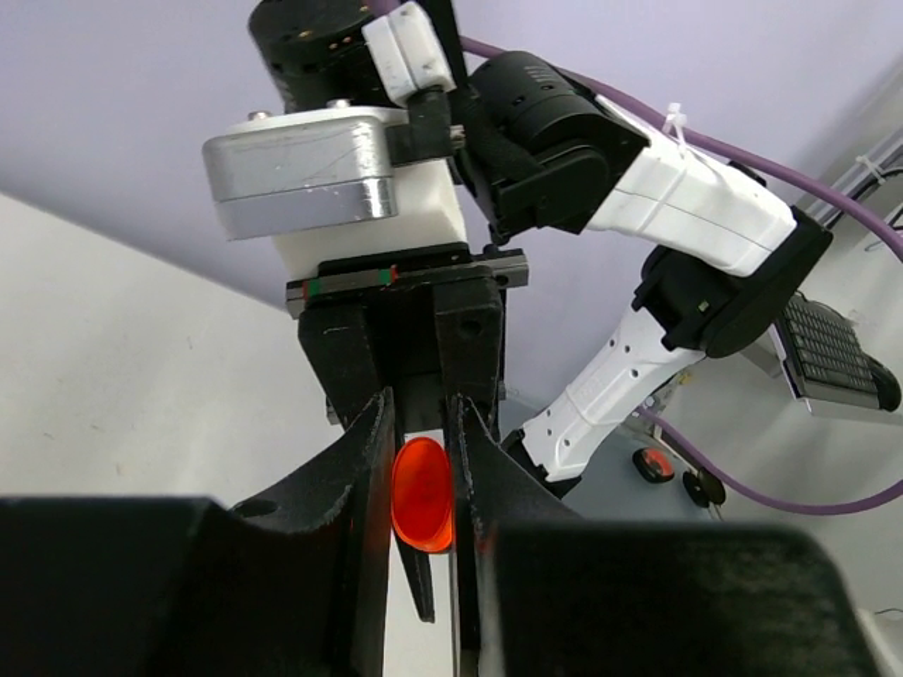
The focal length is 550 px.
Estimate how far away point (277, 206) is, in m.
0.12
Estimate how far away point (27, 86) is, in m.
0.61
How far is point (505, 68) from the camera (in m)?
0.26
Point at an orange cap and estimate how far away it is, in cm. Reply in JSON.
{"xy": [421, 471], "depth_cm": 13.6}
